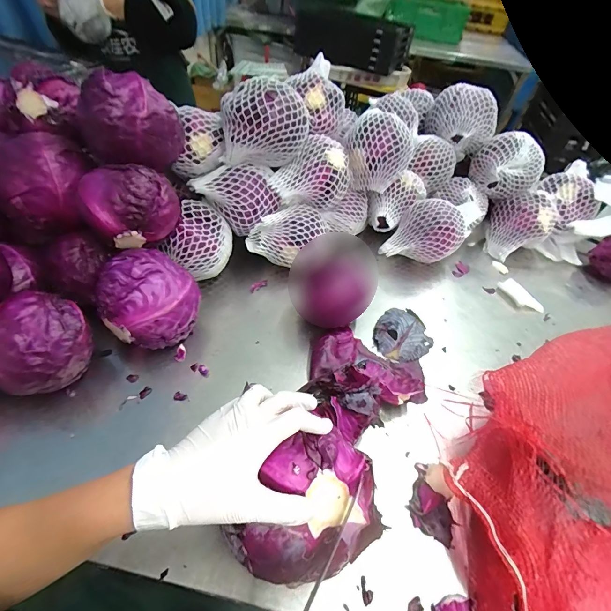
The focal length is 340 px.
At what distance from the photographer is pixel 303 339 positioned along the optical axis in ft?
1.79

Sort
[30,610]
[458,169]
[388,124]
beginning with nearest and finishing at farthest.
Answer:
[30,610] → [388,124] → [458,169]

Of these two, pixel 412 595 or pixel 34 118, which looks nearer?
pixel 412 595

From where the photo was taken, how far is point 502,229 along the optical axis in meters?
0.74

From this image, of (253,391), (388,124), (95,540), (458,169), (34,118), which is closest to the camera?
(95,540)

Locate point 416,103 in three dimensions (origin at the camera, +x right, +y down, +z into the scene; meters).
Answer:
(0.256, -0.463, 0.788)

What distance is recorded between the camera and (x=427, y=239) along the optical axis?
0.64 metres

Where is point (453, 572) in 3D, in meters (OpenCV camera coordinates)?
(0.155, 0.280, 0.359)

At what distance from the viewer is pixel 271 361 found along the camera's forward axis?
0.51 meters

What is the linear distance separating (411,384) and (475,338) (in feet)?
0.58

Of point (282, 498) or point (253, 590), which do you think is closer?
point (282, 498)

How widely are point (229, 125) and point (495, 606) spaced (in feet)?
2.21

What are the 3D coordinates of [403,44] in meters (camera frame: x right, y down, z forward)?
(0.558, -1.484, 1.948)

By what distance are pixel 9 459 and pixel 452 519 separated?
0.52 m

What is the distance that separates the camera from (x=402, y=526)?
15.29 inches

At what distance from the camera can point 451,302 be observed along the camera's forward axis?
2.089ft

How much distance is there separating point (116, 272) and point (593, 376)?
0.65m

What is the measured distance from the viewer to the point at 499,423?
38.2cm

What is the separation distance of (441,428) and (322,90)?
0.59 metres

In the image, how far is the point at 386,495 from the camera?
40.7 centimetres

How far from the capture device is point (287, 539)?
0.26 m

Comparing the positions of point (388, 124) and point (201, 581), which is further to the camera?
point (388, 124)

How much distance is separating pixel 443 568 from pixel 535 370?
0.783 feet
